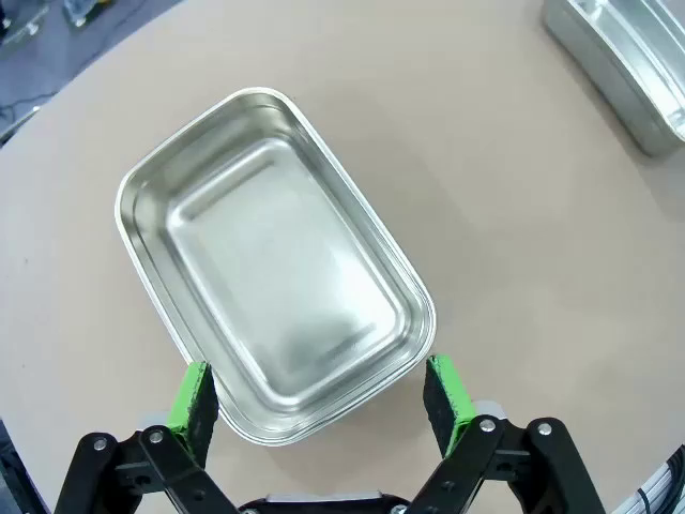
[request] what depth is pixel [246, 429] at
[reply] 205 millimetres
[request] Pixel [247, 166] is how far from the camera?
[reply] 265 millimetres
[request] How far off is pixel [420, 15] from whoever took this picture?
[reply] 274 millimetres
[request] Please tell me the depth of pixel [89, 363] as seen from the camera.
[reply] 256 millimetres
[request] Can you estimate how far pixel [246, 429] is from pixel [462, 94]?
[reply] 272 millimetres
